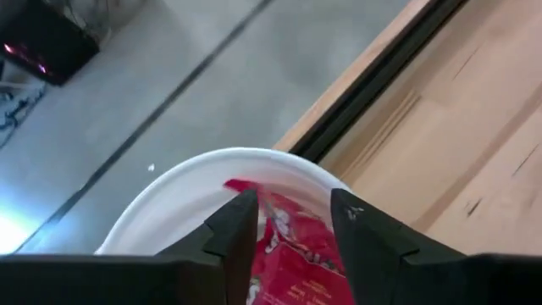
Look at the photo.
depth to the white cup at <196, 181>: 0.14 m
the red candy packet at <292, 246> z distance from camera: 0.14 m
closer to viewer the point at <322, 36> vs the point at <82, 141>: The point at <322, 36>
